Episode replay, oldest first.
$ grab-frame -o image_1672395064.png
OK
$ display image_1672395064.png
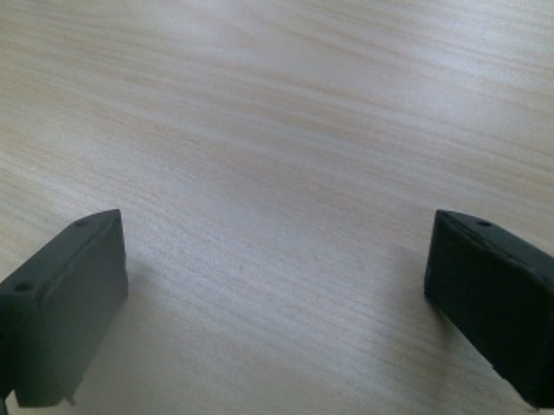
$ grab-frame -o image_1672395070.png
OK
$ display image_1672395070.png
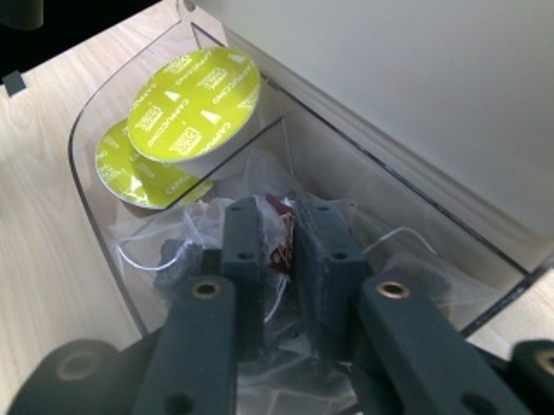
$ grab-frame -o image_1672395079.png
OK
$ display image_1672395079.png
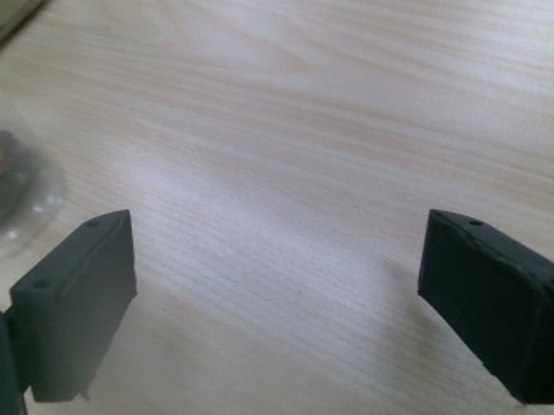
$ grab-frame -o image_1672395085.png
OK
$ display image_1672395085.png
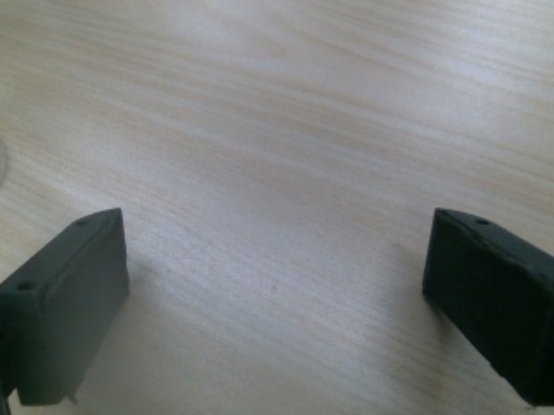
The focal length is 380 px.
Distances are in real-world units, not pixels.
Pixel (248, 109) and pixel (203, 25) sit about 5 centimeters from each other.
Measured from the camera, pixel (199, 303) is 11 centimeters away.
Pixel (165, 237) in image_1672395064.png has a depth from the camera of 11 centimeters.
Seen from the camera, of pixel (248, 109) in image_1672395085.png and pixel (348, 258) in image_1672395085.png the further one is pixel (248, 109) in image_1672395085.png.
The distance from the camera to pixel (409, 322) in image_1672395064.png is 11 centimeters.
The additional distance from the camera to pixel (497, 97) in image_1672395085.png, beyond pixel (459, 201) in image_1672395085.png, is 2 centimeters.
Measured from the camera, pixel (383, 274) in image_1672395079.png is 13 centimeters away.
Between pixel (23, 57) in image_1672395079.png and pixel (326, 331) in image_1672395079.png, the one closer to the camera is pixel (326, 331) in image_1672395079.png.
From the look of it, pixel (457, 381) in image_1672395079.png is 11 centimeters from the camera.
